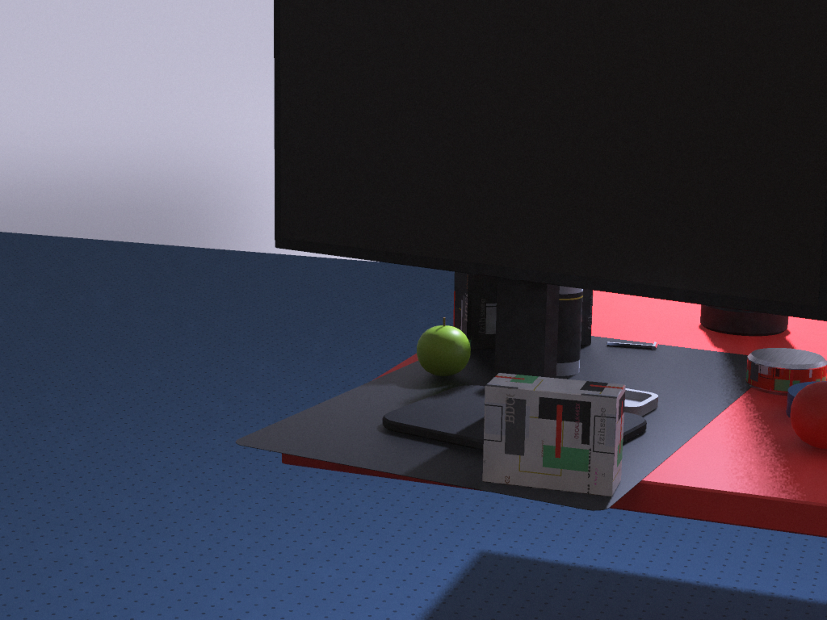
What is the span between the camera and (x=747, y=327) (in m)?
1.77

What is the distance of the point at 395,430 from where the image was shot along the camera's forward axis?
133.7 centimetres

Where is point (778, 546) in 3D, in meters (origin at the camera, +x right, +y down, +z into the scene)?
(0.777, 0.504, 2.966)

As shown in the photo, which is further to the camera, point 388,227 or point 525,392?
point 388,227

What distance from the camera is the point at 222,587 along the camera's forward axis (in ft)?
8.89

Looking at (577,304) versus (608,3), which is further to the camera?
(577,304)

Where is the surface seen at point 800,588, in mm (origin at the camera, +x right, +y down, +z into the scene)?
(764, 549, 2750)

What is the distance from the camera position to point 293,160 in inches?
57.37

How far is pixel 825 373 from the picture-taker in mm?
1503

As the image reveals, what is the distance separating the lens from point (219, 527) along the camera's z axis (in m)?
3.03

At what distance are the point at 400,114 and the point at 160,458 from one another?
89.65 inches

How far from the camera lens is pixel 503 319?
4.442 feet

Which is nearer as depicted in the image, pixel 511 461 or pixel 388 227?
pixel 511 461

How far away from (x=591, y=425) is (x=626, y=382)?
1.282 ft

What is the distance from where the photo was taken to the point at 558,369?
1.56 metres

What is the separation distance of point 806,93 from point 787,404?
399mm

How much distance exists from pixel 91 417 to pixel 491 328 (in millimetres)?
2384
